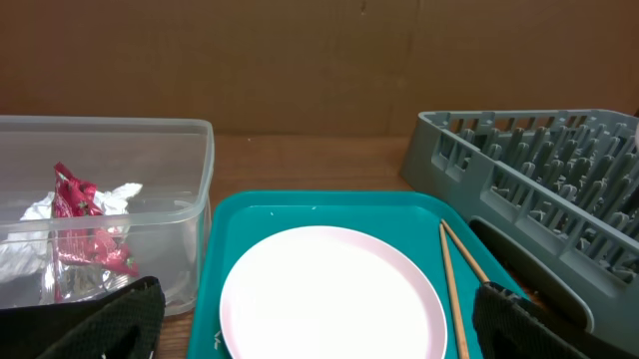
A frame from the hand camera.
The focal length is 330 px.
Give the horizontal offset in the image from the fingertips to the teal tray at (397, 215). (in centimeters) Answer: Roughly 10.0 cm to the right for the teal tray at (397, 215).
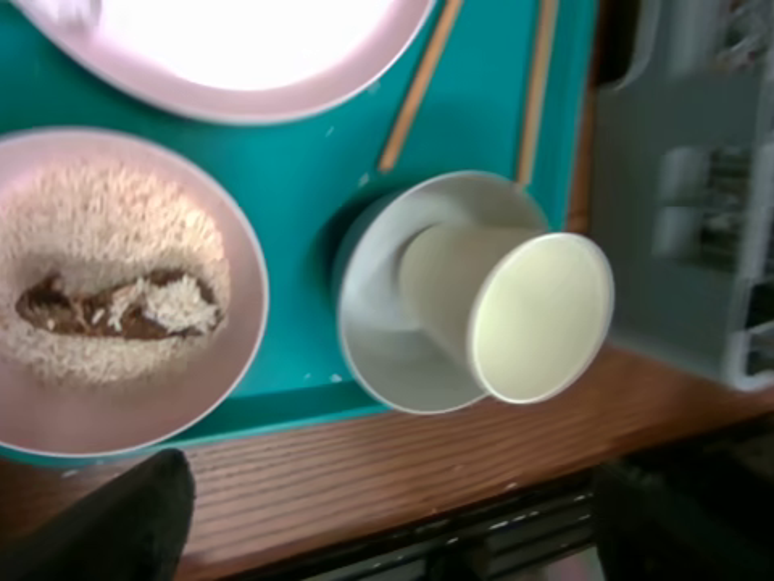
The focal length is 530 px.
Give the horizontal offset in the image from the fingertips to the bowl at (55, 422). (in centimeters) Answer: Roughly 13.0 cm to the left for the bowl at (55, 422).
